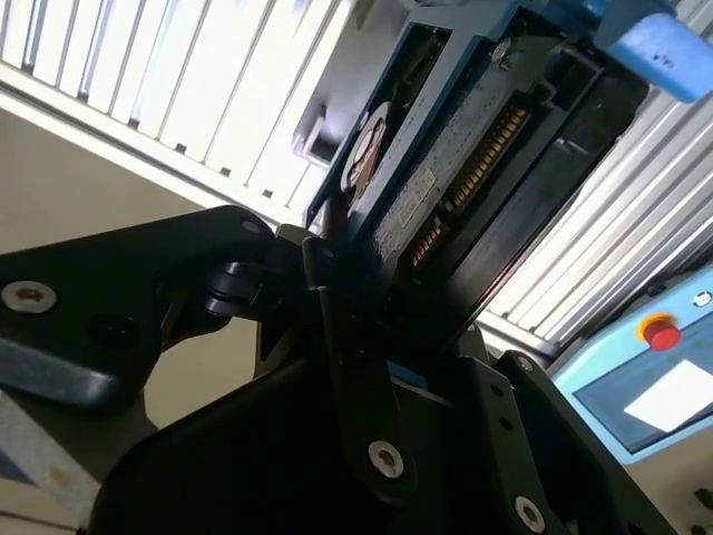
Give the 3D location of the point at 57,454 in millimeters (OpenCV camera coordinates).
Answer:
(-40, 25, 59)

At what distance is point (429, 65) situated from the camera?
0.473 feet

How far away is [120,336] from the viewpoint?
6.9cm

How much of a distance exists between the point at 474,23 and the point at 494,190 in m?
0.049

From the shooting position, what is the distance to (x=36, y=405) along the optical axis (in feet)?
0.201

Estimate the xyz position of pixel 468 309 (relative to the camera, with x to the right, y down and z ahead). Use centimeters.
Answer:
(2.8, 1.1, 10.7)

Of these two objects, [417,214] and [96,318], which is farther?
[417,214]

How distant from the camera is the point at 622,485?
0.294 ft

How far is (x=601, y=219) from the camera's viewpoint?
41.1 cm

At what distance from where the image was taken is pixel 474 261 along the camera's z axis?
4.10 inches

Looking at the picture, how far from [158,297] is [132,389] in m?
0.022

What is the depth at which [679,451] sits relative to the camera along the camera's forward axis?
1.933m

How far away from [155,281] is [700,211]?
48.9 centimetres

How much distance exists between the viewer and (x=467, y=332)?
0.123 m

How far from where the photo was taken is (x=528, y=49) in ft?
0.315

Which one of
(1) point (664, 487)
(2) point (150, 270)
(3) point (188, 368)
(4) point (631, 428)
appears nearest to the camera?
(2) point (150, 270)

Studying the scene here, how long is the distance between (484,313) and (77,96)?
418 millimetres

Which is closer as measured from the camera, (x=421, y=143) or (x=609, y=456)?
(x=609, y=456)

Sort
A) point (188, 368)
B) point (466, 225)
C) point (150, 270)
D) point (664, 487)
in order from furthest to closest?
point (664, 487)
point (188, 368)
point (466, 225)
point (150, 270)

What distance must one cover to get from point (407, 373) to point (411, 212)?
4.1cm

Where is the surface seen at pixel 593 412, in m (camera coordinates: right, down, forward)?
(0.272, 0.168, 0.498)

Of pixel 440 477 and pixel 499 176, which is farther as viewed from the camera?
pixel 499 176

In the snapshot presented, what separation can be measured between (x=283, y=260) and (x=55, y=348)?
0.060m
